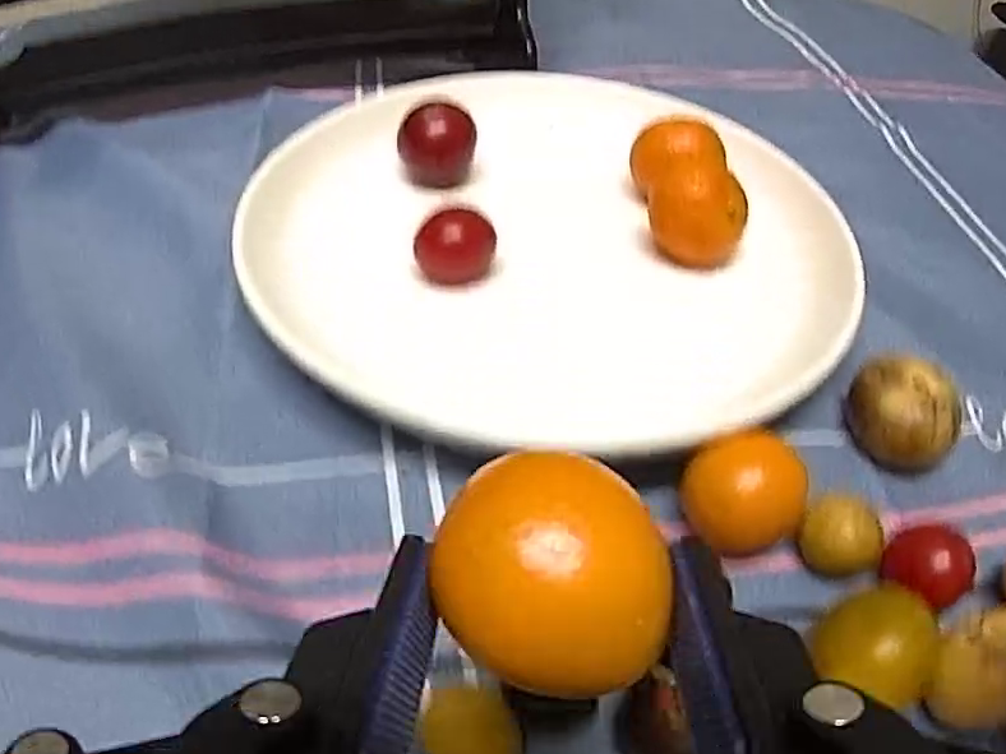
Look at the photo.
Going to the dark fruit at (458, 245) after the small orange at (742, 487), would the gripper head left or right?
left

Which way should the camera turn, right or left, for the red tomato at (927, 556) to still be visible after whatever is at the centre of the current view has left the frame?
right

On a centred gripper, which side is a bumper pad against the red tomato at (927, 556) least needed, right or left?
left

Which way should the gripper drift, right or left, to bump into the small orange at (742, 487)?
right

